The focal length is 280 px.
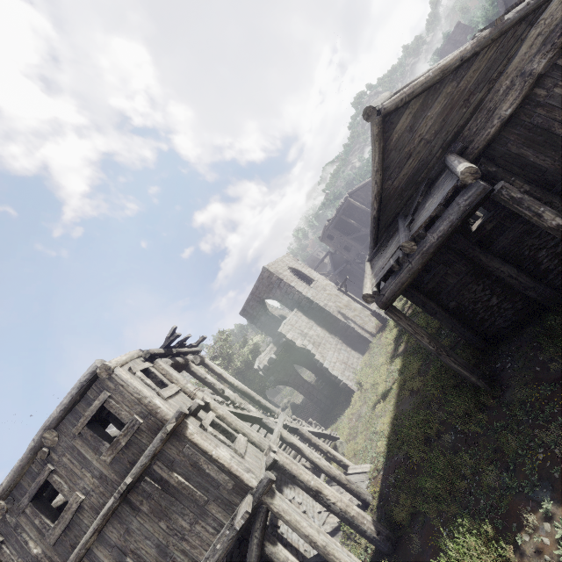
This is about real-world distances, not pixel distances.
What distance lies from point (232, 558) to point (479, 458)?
26.1 feet

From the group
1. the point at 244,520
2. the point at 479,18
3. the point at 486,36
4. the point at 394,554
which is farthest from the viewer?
the point at 479,18

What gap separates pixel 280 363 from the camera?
75.6 feet

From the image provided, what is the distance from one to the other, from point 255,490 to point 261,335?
55.9 feet

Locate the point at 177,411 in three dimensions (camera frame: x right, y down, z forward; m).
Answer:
(-2.82, 3.56, 7.67)

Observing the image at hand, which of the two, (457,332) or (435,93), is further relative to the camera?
(457,332)

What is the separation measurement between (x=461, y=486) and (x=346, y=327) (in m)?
16.8

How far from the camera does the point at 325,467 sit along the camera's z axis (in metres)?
11.1

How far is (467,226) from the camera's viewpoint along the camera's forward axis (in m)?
9.23

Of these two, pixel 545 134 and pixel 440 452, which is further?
pixel 440 452

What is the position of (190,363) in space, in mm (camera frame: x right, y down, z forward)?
(-3984, 3634, 12438)

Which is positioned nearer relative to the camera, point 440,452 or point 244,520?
point 244,520

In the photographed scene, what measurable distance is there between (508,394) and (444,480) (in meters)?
3.14

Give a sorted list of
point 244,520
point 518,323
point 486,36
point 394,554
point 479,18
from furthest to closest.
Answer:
point 479,18 > point 518,323 > point 394,554 > point 486,36 > point 244,520

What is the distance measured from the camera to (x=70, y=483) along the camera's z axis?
7605 millimetres

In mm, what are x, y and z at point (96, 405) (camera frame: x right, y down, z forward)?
(-5175, 3479, 7867)

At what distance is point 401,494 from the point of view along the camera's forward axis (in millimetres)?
9289

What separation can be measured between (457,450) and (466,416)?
3.78 feet

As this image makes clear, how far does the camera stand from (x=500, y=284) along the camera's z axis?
9.33m

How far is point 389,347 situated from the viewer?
1997 cm

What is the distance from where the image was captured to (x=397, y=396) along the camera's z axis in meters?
14.3

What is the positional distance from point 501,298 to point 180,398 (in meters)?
11.3

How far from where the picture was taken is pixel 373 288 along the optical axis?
9453 mm
